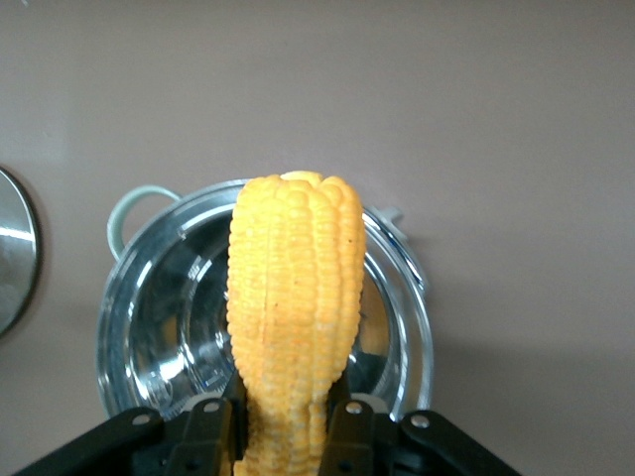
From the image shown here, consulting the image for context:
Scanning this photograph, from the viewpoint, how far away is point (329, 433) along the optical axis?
0.104 m

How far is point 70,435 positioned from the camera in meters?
0.429

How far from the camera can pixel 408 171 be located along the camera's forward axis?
1.245 feet

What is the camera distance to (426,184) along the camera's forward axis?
37.6 centimetres

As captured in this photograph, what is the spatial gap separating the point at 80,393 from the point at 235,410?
16.11 inches

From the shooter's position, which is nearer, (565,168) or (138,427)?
(138,427)

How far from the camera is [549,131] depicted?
1.178ft

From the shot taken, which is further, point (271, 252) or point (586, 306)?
point (586, 306)

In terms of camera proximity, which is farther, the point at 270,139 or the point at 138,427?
the point at 270,139

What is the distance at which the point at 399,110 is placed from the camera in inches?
15.11

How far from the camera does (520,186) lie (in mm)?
361

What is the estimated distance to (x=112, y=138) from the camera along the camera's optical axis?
0.438m

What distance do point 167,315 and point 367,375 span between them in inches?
6.24

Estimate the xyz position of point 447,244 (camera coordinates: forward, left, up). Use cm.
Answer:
(36.9, -12.3, -0.5)

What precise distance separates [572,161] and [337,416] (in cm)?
35.7

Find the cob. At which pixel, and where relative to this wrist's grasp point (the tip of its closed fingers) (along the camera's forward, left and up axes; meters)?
(293, 317), offset (-0.041, -0.002, 0.035)

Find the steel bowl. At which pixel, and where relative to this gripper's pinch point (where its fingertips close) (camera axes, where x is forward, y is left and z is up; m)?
(159, 327), offset (0.127, 0.112, -0.007)

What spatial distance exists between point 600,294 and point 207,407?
1.206 ft

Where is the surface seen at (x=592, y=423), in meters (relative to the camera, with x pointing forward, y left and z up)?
(0.340, -0.244, -0.165)
